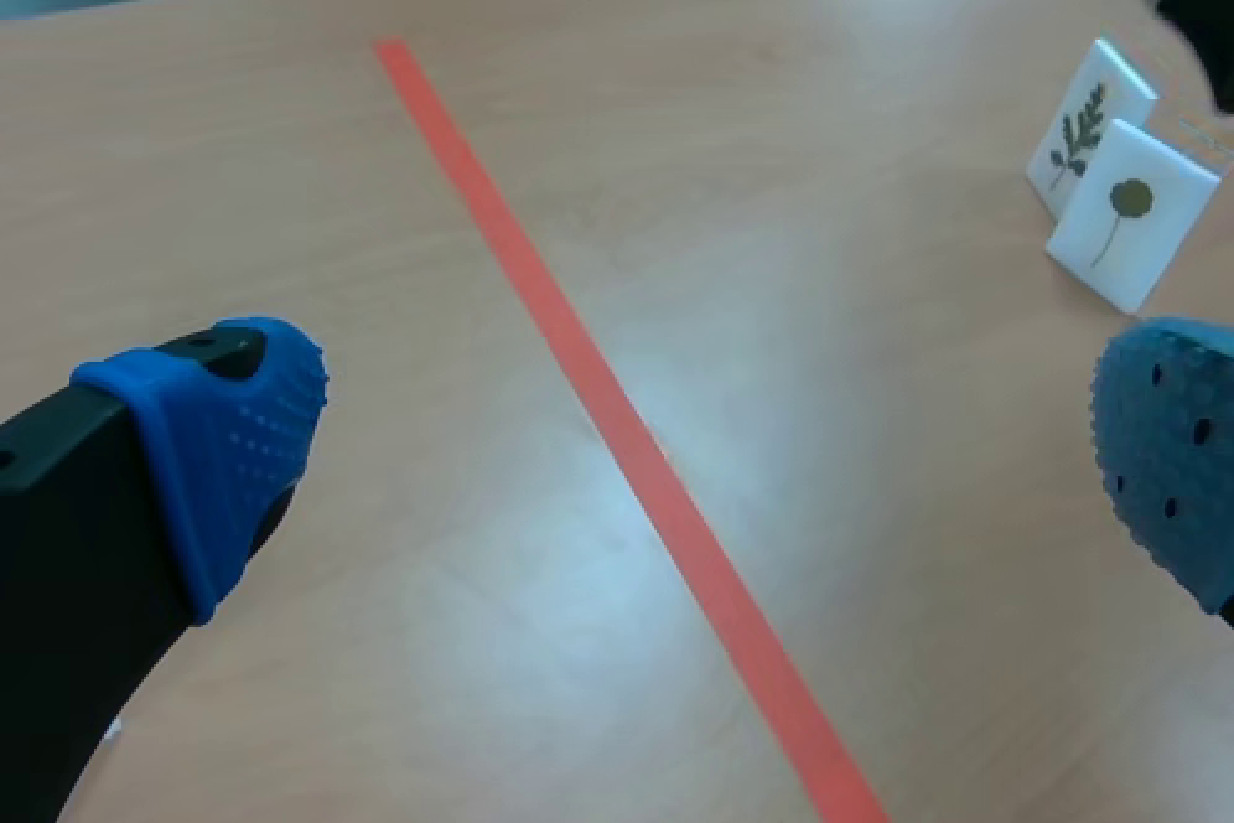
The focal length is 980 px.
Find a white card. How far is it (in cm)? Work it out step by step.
Location: (1146, 192)
Endpoints: (1087, 283), (1168, 147)
Apparent size = sqrt((1168 - 1087)^2 + (283 - 147)^2) = 158 px
Actual size ≈ 7.9 cm
Depth = focal length * actual size / apparent size = 980 * 7.9 / 158 = 49.0 cm
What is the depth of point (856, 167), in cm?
53.6
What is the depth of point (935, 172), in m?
0.542
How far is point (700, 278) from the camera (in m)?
0.472
